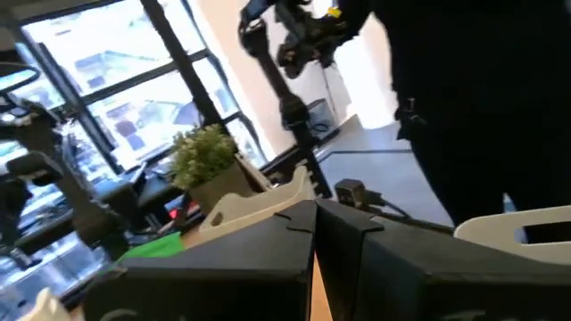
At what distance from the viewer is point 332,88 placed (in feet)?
11.67

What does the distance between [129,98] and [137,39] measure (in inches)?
20.32

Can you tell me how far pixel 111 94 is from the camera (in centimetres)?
235.3

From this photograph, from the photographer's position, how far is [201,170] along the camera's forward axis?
64.8cm

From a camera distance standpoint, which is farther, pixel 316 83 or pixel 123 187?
pixel 316 83

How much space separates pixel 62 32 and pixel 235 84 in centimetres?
144.0

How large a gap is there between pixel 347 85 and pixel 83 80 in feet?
8.37

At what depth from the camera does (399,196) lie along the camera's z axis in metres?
1.95

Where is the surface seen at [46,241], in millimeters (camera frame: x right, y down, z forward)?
(-820, 267, 970)

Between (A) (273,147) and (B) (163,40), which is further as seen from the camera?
(A) (273,147)

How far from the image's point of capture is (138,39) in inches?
96.20

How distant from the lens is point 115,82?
7.784 feet

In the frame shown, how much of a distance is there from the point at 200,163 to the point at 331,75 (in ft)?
10.38

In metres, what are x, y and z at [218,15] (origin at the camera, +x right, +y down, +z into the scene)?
(-0.687, -1.456, 2.831)

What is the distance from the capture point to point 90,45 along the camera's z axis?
2.28 m

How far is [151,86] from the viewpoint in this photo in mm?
2475

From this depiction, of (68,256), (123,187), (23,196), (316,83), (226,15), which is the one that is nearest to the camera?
(23,196)

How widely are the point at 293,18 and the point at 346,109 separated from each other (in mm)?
3218

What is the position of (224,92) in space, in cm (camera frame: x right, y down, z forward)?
(-64.2, -71.7, 292.2)

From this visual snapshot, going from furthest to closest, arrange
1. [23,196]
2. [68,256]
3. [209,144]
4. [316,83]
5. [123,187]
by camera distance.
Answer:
1. [316,83]
2. [68,256]
3. [123,187]
4. [209,144]
5. [23,196]

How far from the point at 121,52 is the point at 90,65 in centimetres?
26.2

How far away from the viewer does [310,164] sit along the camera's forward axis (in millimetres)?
958

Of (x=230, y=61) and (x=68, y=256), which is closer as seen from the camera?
(x=68, y=256)
